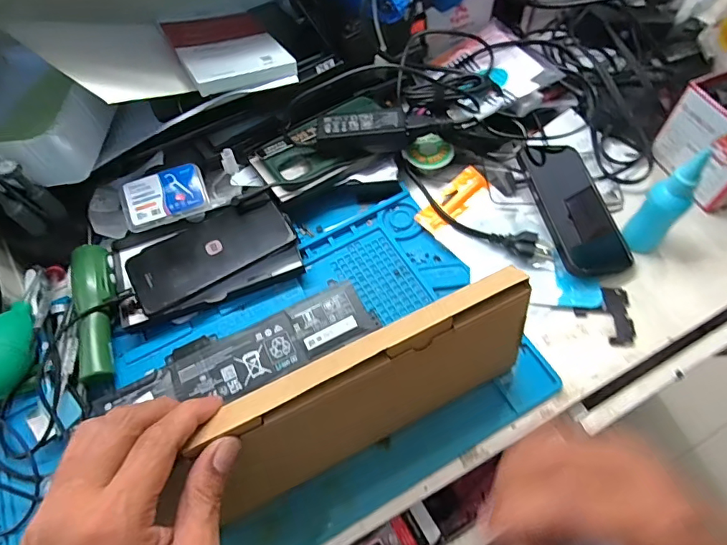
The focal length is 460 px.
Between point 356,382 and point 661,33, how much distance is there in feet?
2.009

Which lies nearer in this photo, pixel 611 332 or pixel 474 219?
pixel 611 332

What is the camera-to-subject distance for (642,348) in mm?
414

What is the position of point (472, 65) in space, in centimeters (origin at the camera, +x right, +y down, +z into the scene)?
(13.0, -24.9, 55.1)

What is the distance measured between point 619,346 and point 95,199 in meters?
0.549

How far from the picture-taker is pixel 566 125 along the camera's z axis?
1.840 ft

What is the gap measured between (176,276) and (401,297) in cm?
21.7

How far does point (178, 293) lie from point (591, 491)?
35.8 cm

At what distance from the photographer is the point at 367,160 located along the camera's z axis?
19.85 inches

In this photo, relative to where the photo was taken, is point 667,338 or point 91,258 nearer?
point 667,338

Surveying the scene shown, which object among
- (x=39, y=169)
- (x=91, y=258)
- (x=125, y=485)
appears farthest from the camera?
(x=91, y=258)

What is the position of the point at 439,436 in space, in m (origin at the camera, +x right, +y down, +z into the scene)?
(0.063, 0.138, 0.392)

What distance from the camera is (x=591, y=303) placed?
433 mm

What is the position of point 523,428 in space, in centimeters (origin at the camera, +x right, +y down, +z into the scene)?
(13.4, 13.1, 39.2)

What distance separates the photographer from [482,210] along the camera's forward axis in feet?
1.568

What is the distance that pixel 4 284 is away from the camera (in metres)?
0.456

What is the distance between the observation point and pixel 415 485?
0.376m

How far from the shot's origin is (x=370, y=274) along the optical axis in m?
0.469

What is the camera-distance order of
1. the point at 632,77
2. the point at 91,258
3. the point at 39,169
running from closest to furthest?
the point at 39,169
the point at 91,258
the point at 632,77

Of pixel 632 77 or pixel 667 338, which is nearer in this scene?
pixel 667 338

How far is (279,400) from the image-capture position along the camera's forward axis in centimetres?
28.7

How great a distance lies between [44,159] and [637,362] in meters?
0.552

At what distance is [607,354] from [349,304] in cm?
23.6
